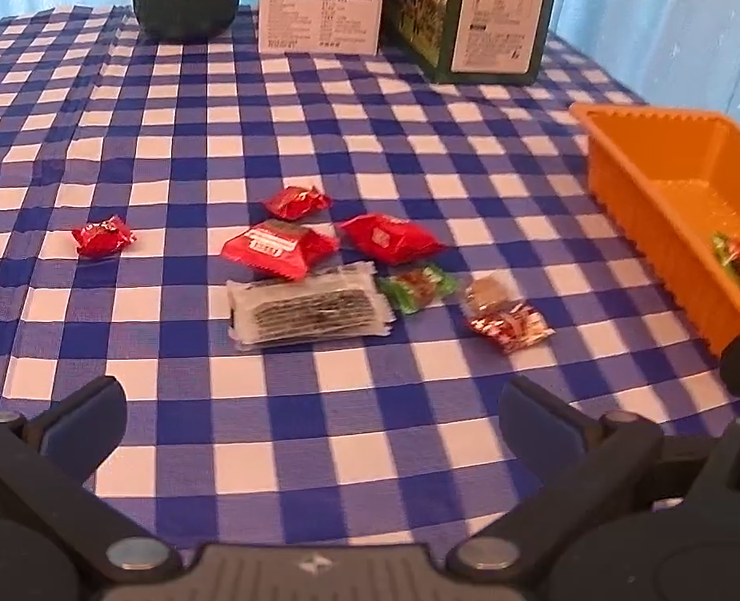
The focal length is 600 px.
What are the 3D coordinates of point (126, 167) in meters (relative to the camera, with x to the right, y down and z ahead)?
(-0.183, -0.098, 0.414)

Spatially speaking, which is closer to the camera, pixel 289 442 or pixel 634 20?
pixel 289 442

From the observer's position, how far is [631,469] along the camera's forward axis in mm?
81

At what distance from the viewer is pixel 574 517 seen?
0.07m

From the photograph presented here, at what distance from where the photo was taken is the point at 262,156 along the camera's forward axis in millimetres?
447

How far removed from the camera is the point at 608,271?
0.41m

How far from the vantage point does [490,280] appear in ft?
1.22

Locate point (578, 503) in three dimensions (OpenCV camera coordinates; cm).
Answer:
(2.8, 2.7, 7.4)

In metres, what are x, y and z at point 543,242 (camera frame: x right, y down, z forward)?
(0.127, -0.040, 0.423)

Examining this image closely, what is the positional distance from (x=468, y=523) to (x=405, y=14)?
1.792 ft

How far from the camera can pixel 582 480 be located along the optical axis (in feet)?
0.26

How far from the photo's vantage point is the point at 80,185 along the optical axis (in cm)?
39.6

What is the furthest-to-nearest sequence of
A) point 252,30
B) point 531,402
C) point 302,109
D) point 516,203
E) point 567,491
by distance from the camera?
point 252,30 → point 302,109 → point 516,203 → point 531,402 → point 567,491

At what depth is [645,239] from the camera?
16.17 inches

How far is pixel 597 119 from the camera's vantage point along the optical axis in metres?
0.46

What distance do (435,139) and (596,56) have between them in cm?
60.2

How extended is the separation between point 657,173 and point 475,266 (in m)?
0.25

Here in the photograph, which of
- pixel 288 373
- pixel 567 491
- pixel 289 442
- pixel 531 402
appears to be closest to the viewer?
pixel 567 491

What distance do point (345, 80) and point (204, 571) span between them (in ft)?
1.84

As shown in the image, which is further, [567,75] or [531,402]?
[567,75]

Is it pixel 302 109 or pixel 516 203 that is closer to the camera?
pixel 516 203

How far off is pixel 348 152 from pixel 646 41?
71.3 centimetres

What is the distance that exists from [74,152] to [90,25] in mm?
323
